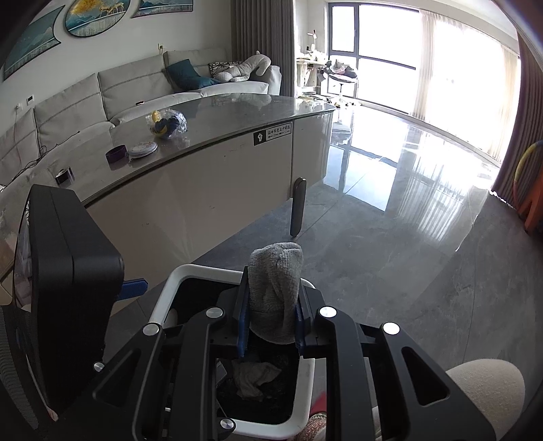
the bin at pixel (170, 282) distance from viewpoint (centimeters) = 26.0
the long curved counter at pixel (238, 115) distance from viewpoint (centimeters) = 45.3
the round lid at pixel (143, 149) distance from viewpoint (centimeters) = 28.5
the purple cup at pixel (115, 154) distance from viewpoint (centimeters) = 29.5
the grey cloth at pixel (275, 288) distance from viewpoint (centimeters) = 9.0
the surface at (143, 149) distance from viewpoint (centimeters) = 28.8
